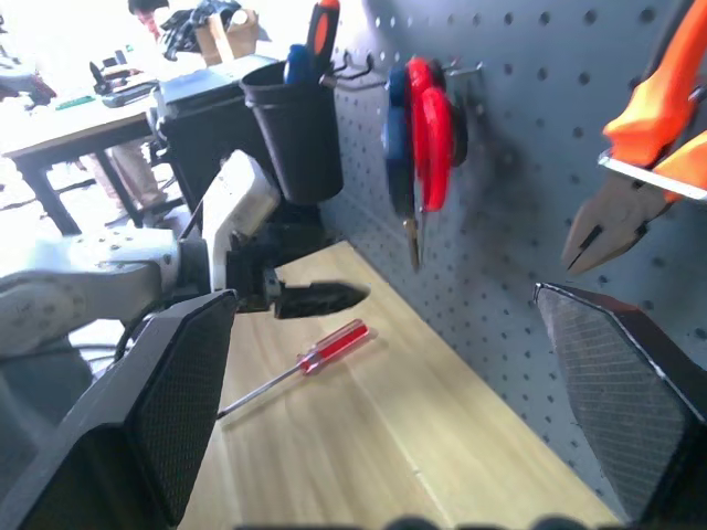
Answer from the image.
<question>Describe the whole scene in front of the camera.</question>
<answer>A wooden work surface sits beside a grey pegboard where pliers, other hand tools and a dark cup are hung. A screwdriver with a red handle lies on the wood, and a white robot arm with a dark gripper reaches in from the left. Behind it are a cluttered table and a bright background, and the camera's own dark gripper fingers show at the lower left and right.</answer>
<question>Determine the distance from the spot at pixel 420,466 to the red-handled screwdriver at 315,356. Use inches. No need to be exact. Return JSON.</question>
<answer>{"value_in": 6}</answer>
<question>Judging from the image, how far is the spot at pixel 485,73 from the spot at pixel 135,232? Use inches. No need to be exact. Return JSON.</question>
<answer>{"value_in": 10}</answer>
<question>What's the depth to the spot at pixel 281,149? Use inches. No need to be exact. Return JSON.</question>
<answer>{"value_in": 16}</answer>
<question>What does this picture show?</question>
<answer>It shows a robot's view of a wooden workbench with a screwdriver on it, next to a pegboard hung with hand tools.</answer>
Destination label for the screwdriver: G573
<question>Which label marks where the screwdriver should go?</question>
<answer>G573</answer>
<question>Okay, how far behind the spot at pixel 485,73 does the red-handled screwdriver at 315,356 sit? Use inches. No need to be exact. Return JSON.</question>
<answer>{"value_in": 8}</answer>
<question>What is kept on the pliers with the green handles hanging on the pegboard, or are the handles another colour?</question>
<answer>The handles are orange, and nothing is kept on them.</answer>
